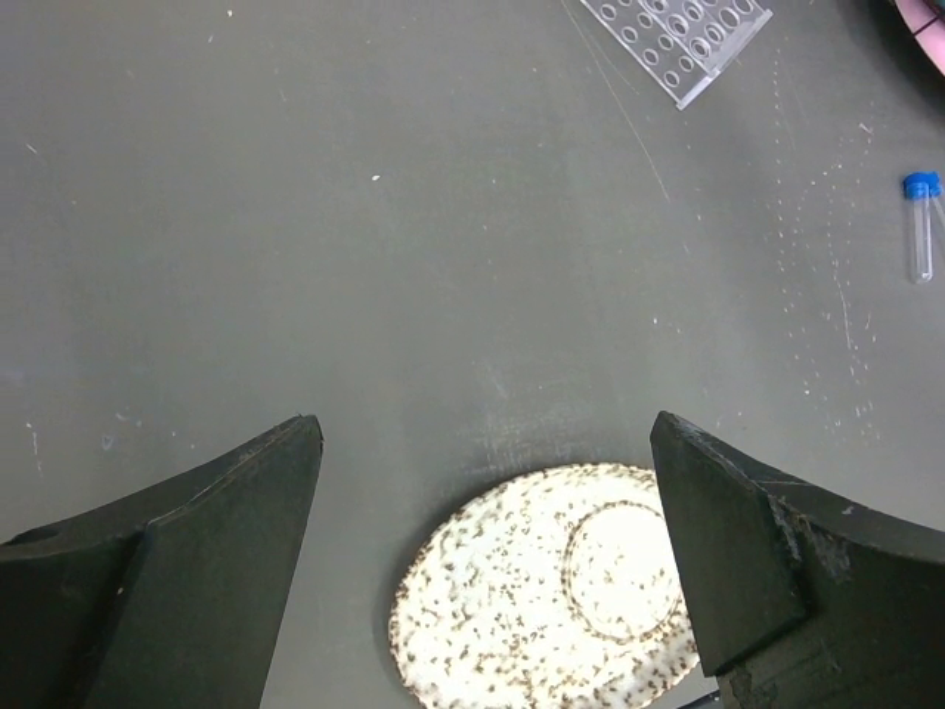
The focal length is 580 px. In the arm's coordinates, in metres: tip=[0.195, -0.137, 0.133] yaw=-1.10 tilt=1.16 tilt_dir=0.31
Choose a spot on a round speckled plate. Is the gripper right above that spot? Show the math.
Round speckled plate: at (539, 601)
Going straight down, the gripper lands at: (396, 464)
Offset right in the picture ≈ 0.067 m
Offset up in the picture ≈ -0.060 m
Picture right, in the arm's axes = (cos(yaw), sin(yaw)) = (cos(-1.10), sin(-1.10)) = (0.454, -0.891)
Picture up, in the arm's axes = (-sin(yaw), cos(yaw)) = (0.891, 0.454)
Move = offset right × picture right + offset up × picture up = 0.067 × (0.454, -0.891) + (-0.060) × (0.891, 0.454) = (-0.023, -0.087) m
New position = tip + move = (0.195, -0.137) + (-0.023, -0.087) = (0.172, -0.224) m
Distance to move = √((-0.023)² + (-0.087)²) = 0.090 m
Lined up (within 0.02 m)? 0.090 ≥ 0.02, so no
